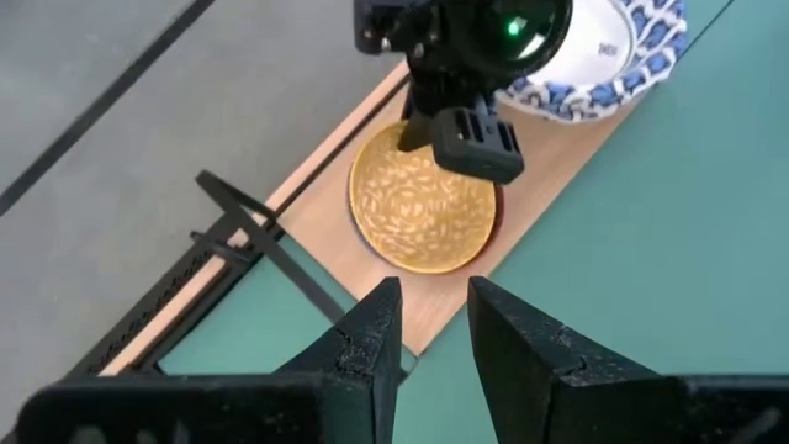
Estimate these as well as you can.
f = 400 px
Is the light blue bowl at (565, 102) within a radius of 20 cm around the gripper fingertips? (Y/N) N
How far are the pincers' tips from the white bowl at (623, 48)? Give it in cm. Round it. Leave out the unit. 39
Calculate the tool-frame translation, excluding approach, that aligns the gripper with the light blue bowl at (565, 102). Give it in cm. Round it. right 13 / up 4
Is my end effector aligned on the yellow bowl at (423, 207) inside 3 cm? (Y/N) N
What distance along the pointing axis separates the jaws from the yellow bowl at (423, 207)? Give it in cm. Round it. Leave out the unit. 23
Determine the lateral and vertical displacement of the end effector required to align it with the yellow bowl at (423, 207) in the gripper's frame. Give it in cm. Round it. right 1 / down 5
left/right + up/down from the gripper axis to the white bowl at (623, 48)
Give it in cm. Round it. right 20 / up 9
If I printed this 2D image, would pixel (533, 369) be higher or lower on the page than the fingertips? lower
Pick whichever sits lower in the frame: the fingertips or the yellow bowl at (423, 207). the fingertips
